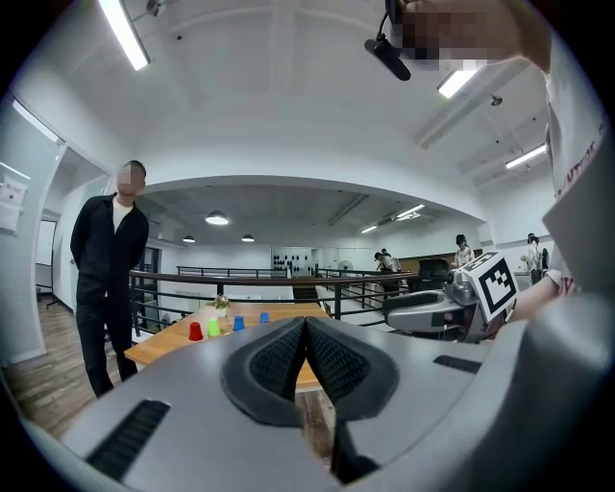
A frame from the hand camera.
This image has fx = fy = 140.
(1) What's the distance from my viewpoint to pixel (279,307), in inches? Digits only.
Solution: 44.7
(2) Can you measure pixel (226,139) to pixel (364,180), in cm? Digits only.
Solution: 164.5
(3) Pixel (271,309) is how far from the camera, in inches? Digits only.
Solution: 42.6
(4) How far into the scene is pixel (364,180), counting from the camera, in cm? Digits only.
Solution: 147.4
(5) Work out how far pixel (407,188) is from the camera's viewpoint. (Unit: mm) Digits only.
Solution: 1581
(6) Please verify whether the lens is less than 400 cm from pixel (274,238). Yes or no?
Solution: no
